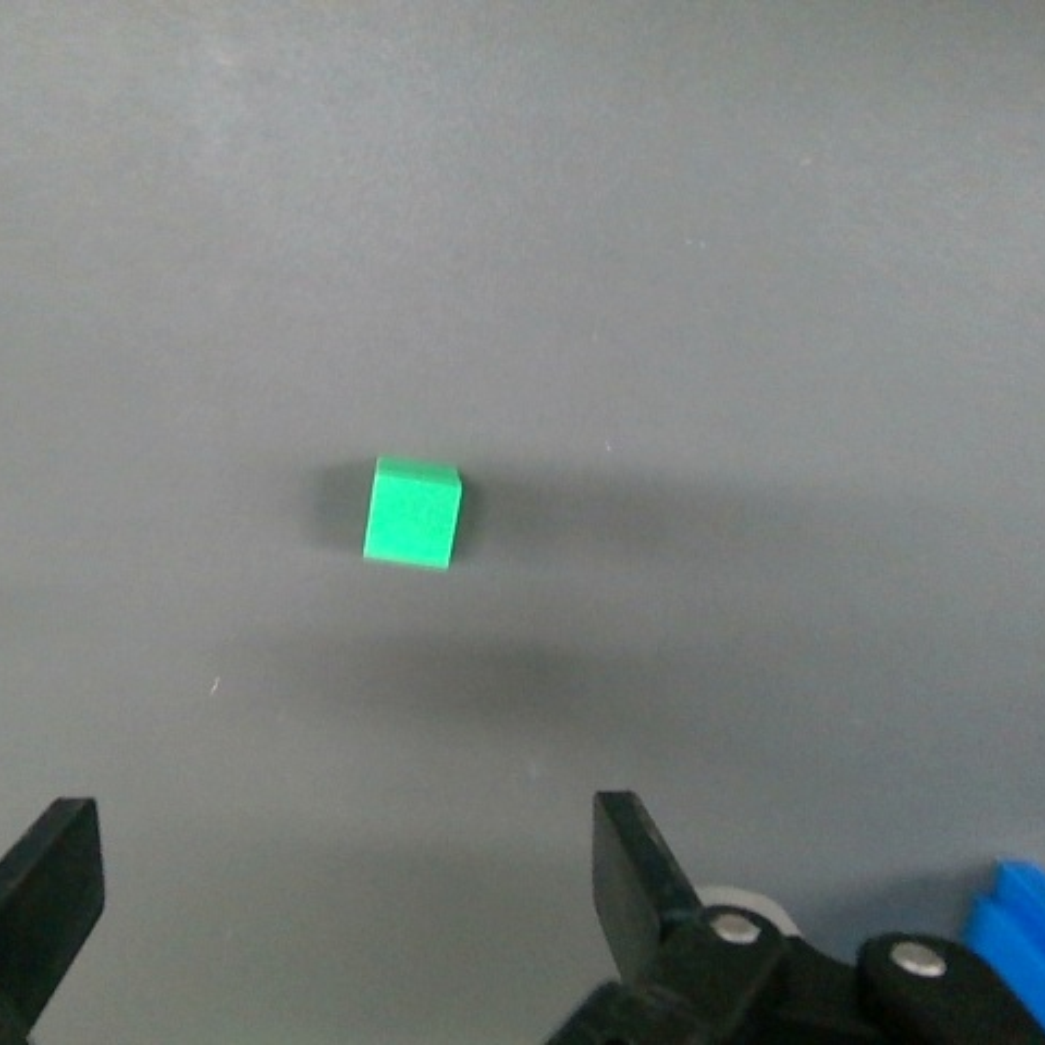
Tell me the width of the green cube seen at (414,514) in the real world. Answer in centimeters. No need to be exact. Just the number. 4
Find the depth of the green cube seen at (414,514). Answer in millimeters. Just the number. 340
